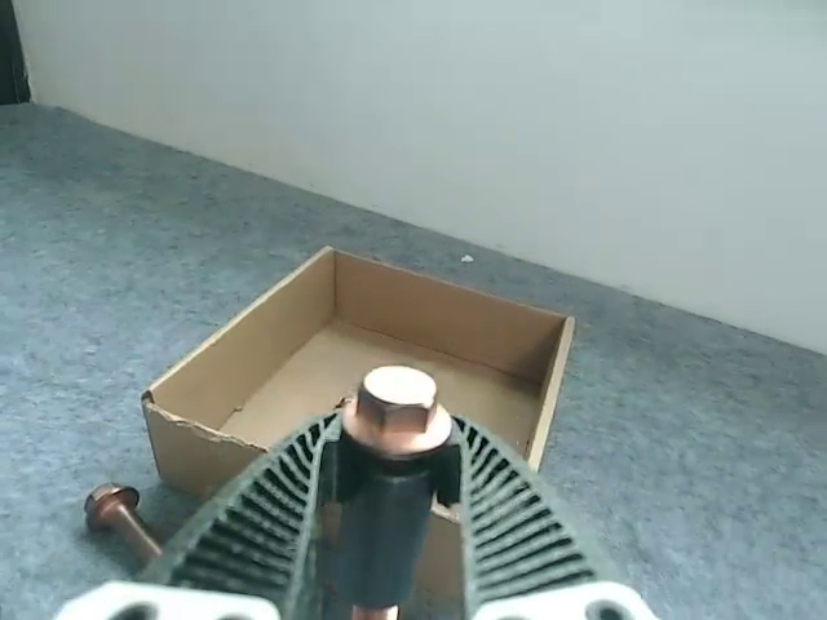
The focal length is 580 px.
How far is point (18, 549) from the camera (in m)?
0.22
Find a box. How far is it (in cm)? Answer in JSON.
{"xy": [349, 315], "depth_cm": 37.1}
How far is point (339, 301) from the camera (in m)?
0.37
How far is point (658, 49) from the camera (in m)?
0.39
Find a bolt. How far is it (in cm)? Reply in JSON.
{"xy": [110, 504], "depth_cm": 23.2}
